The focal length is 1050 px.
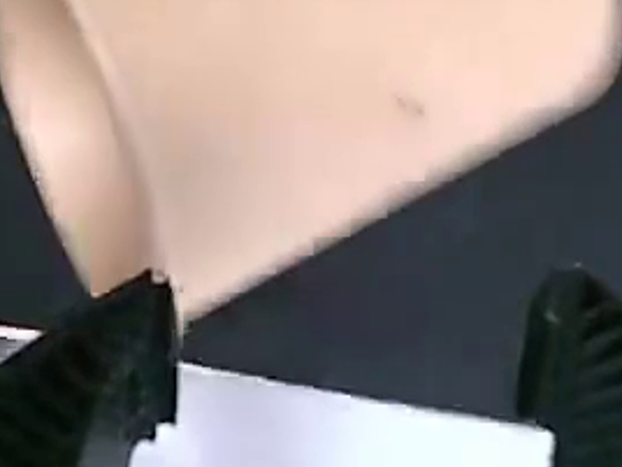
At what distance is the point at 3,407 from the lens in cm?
10.6

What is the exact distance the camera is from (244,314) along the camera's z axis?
27.2cm

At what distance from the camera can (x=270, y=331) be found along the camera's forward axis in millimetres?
280

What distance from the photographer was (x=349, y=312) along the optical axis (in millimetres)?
290

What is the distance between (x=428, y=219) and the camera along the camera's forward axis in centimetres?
27.9

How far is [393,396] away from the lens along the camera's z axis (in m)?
0.322

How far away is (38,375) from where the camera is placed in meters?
0.111

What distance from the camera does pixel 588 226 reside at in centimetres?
31.2
